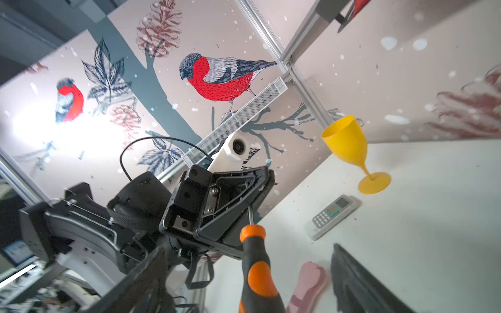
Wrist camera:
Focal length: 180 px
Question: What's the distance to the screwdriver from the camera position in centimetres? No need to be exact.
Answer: 9 cm

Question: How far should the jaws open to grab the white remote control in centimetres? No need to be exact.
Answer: 4 cm

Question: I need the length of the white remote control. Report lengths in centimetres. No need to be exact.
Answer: 13 cm

